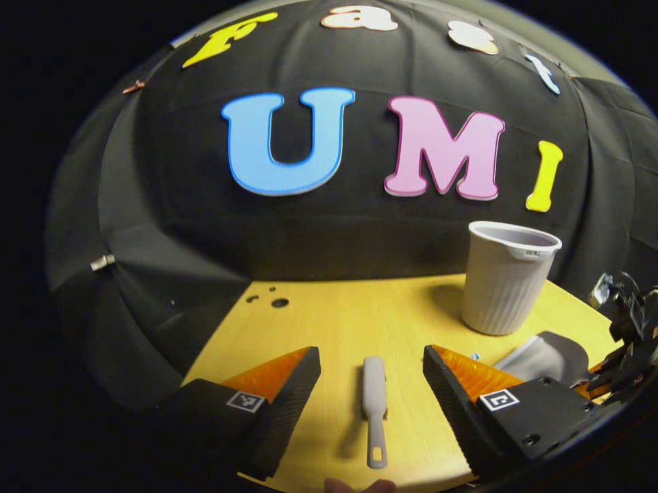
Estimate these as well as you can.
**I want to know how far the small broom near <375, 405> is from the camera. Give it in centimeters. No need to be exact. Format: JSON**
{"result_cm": 23}

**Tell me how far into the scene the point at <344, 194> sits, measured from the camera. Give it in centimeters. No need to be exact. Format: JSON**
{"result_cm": 50}

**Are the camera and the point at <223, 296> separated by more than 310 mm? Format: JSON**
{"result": true}

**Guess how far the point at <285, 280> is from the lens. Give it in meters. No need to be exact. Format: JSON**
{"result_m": 0.63}

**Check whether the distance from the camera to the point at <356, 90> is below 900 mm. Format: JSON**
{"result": true}

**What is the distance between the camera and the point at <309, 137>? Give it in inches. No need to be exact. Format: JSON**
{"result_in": 17}

